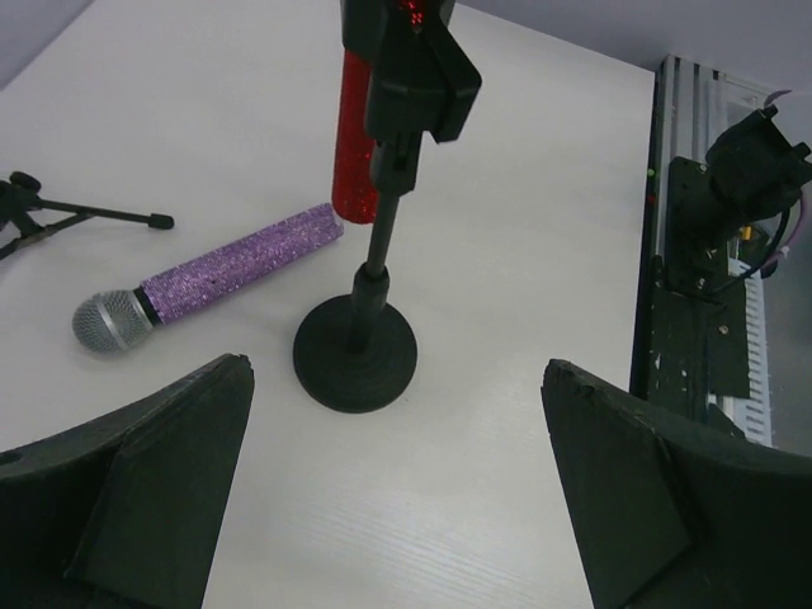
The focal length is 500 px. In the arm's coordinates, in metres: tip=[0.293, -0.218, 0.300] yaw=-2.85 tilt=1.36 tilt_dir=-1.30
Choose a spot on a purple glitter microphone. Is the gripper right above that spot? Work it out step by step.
Purple glitter microphone: at (114, 320)
Going straight down, the gripper lands at: (358, 492)
Offset right in the image ~ -0.194 m
Offset up in the image ~ 0.117 m
Image right, in the arm's axes = (cos(yaw), sin(yaw)) = (cos(-2.85), sin(-2.85)) = (-0.958, -0.287)
Image up, in the arm's axes = (-sin(yaw), cos(yaw)) = (0.287, -0.958)
Move = offset right * image right + offset up * image up = -0.194 * (-0.958, -0.287) + 0.117 * (0.287, -0.958) = (0.219, -0.056) m
Target = tip + move = (0.293, -0.218) + (0.219, -0.056) = (0.512, -0.274) m
Length of the move = sqrt(0.219**2 + (-0.056)**2) = 0.226 m
Lined up (within 0.02 m)? 0.226 >= 0.02, so no
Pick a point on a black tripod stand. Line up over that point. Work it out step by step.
Black tripod stand: at (20, 199)
Going straight down, the gripper lands at: (358, 492)
Offset right in the image ~ -0.282 m
Offset up in the image ~ 0.209 m
Image right, in the arm's axes = (cos(yaw), sin(yaw)) = (cos(-2.85), sin(-2.85)) = (-0.958, -0.287)
Image up, in the arm's axes = (-sin(yaw), cos(yaw)) = (0.287, -0.958)
Move = offset right * image right + offset up * image up = -0.282 * (-0.958, -0.287) + 0.209 * (0.287, -0.958) = (0.330, -0.119) m
Target = tip + move = (0.293, -0.218) + (0.330, -0.119) = (0.623, -0.337) m
Length of the move = sqrt(0.330**2 + (-0.119)**2) = 0.351 m
Already lined up (within 0.02 m)? 0.351 >= 0.02, so no
